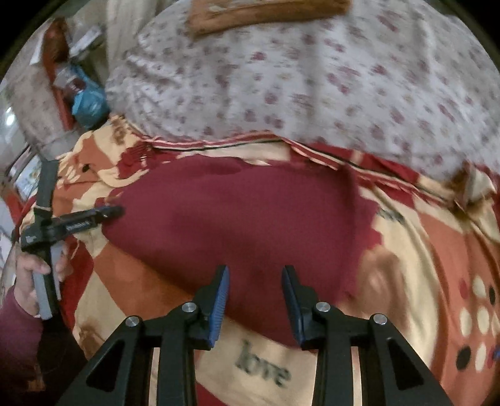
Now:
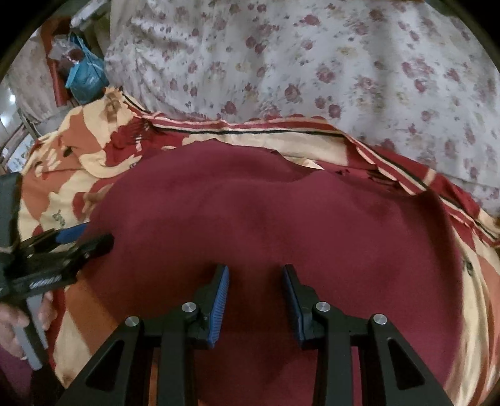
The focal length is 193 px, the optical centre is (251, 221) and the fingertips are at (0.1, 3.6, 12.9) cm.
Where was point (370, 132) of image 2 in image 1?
[305, 134]
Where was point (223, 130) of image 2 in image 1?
[205, 147]
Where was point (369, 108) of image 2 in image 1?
[303, 116]
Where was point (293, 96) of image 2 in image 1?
[250, 117]
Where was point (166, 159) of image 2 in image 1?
[165, 170]
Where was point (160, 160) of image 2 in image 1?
[160, 171]
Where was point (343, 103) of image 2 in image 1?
[284, 116]
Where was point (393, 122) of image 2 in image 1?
[322, 123]
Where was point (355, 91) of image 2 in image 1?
[292, 106]
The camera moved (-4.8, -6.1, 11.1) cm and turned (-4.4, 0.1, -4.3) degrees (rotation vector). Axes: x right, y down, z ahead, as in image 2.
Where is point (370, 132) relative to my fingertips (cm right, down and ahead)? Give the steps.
Match in image 1: (305, 134)
Lens distortion: too large to triangulate
Depth ≈ 21.2 cm
Right of the camera ≈ 16.6 cm
Down from the camera ≈ -12.5 cm
Offset = (right, down, depth) − fingertips = (16.6, -12.5, 21.2) − (0.1, 3.6, 12.9) = (16.5, -16.1, 8.3) cm
Would the fingertips close on that exact spot? no
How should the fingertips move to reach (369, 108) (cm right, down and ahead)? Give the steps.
Match in image 1: (303, 116)
Lens distortion: too large to triangulate
Depth ≈ 19.6 cm
Right of the camera ≈ 16.3 cm
Down from the camera ≈ -15.7 cm
Offset = (right, down, depth) − fingertips = (16.3, -15.7, 19.6) − (0.1, 3.6, 12.9) = (16.2, -19.3, 6.7) cm
Would the fingertips close on that exact spot? no
